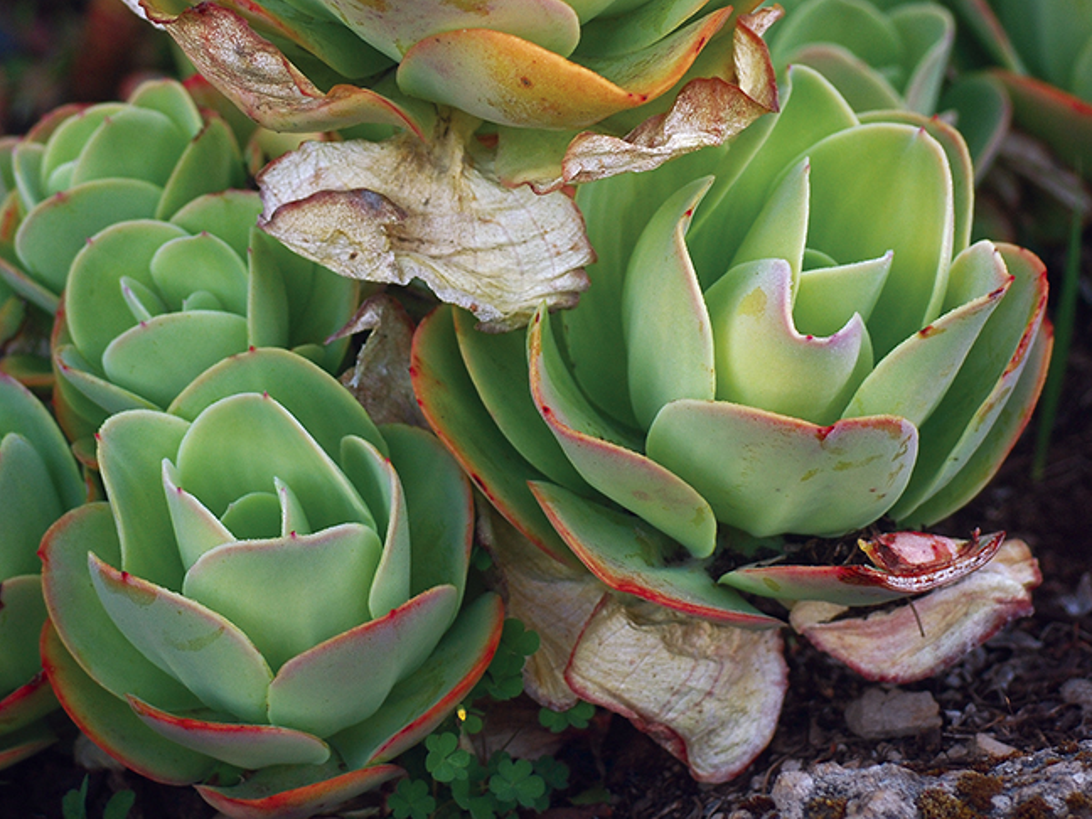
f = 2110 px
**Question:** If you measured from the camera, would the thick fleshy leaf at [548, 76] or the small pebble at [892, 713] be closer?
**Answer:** That's the thick fleshy leaf.

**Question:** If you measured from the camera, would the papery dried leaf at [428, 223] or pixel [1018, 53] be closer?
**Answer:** That's the papery dried leaf at [428, 223].

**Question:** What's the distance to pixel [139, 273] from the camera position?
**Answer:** It's 51.9 centimetres away.

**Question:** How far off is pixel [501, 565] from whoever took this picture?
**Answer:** About 50.7 centimetres from the camera.

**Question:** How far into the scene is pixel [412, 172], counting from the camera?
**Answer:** The depth is 46.5 centimetres.

